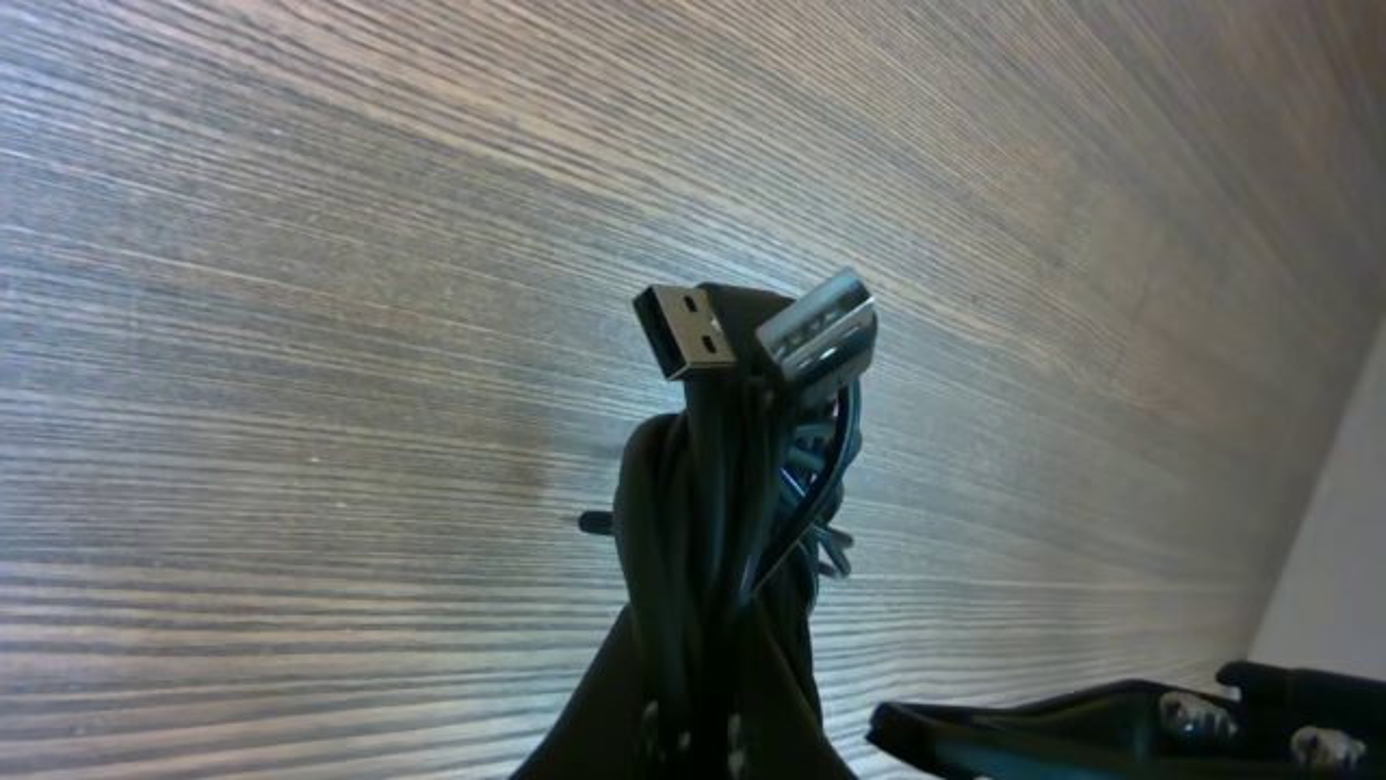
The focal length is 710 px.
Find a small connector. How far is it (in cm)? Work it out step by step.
Position in the image: (815, 339)
Edges: (799, 298), (852, 377)
Size in pixels = √((852 − 799)² + (377 − 298)²) = 95 px
Physical size ≈ 1.6 cm
Distance = focal length × physical size ÷ size in pixels = 710 × 1.6 ÷ 95 = 12.0 cm
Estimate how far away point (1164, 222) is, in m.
0.40
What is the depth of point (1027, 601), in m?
0.42
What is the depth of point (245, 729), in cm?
19.2
